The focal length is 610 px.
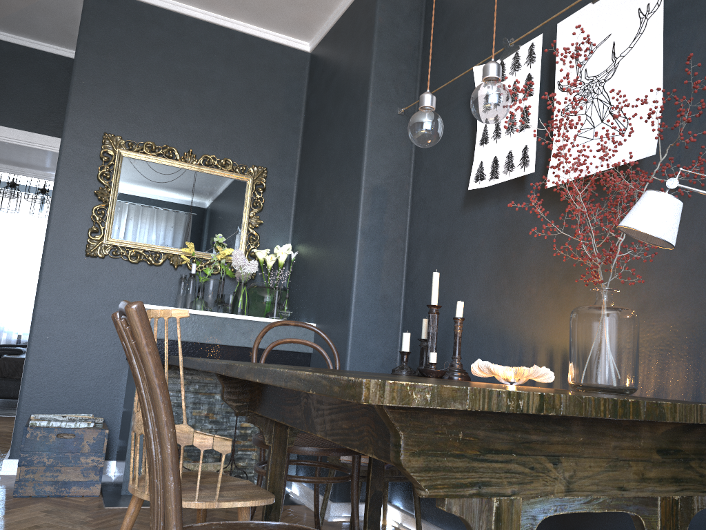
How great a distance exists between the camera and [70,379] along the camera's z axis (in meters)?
3.55

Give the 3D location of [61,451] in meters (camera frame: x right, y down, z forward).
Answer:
(-1.42, 0.86, 2.97)

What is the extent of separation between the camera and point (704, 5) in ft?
6.00

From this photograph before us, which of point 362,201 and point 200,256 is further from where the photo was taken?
point 200,256

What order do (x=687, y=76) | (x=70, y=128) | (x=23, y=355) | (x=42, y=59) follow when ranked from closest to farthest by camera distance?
(x=687, y=76) < (x=70, y=128) < (x=42, y=59) < (x=23, y=355)

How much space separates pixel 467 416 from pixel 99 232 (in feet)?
10.6

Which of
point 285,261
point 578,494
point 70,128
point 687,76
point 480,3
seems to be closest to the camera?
point 578,494

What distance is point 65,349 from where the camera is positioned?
355 centimetres

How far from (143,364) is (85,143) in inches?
126

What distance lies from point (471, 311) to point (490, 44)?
1.25 meters

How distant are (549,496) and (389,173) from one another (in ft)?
8.01

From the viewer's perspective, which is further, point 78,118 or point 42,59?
point 42,59

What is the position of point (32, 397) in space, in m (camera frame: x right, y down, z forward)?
(-1.81, 0.70, 3.46)

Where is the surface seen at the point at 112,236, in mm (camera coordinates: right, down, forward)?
(-1461, -233, 3706)

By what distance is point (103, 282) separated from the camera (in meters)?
3.68

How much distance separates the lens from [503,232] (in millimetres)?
2563

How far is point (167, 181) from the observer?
12.7 ft

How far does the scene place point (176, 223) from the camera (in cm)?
387

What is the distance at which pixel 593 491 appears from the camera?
3.61 ft

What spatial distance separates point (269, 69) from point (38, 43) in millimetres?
1908

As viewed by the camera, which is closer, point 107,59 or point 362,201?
point 362,201

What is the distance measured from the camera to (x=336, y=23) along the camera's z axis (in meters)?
3.97

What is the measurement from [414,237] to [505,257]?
0.80 meters
